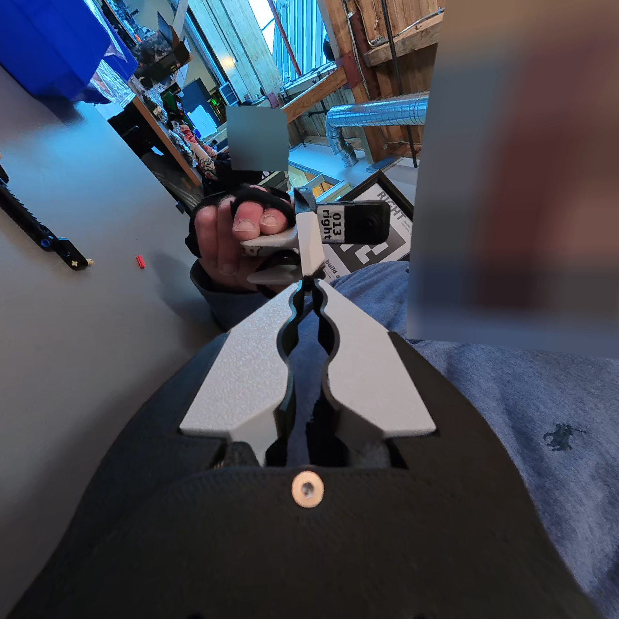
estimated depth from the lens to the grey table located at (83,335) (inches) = 6
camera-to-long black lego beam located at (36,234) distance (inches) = 6
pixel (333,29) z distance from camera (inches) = 125
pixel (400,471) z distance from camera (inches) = 2
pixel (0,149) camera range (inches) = 7
